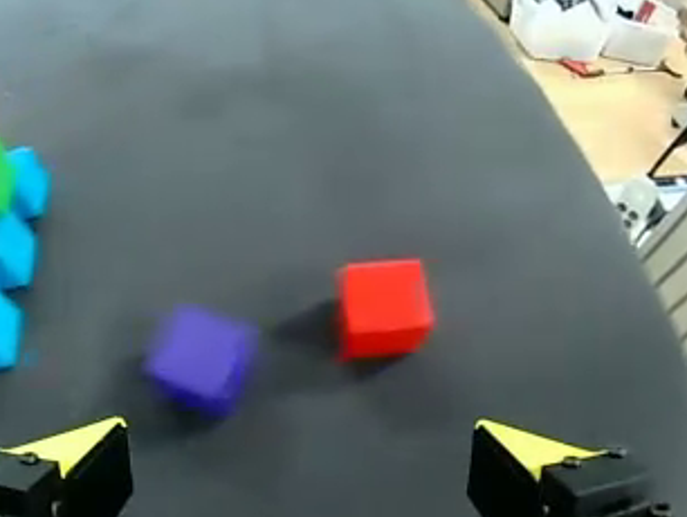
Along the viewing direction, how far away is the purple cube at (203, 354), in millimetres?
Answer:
166 millimetres
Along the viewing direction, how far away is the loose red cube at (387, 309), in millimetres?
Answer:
175 millimetres
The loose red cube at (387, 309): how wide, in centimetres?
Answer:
3.6 centimetres
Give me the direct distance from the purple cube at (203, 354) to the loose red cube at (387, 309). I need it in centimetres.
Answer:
7.0 centimetres
